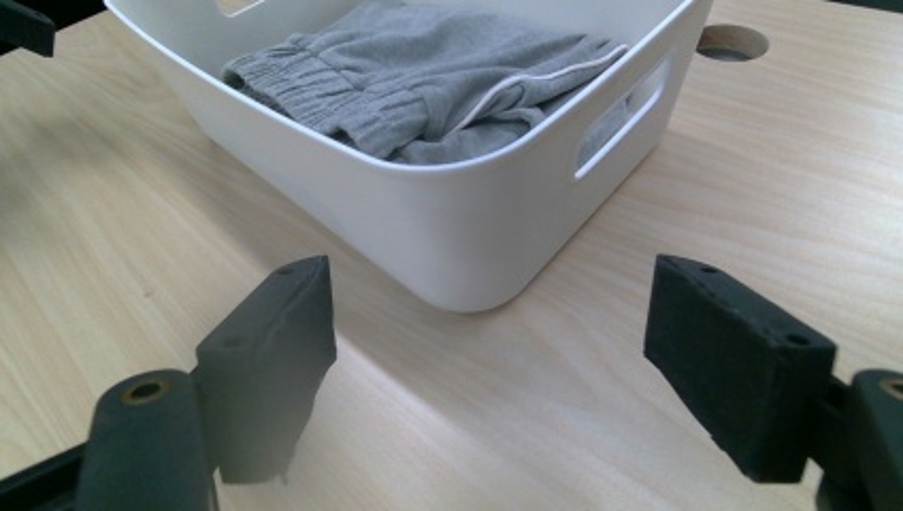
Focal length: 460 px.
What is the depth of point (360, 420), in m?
0.184
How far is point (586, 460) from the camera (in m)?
0.165
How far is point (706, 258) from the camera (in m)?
0.211
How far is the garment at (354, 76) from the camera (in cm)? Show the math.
Physical span ≈ 17.5 cm
Endpoints: (234, 61), (551, 101)
Span in pixels = √((551 − 234)² + (101 − 61)²) = 320 px
Depth = focal length × physical span ÷ span in pixels = 460 × 17.5 ÷ 320 = 25.2 cm
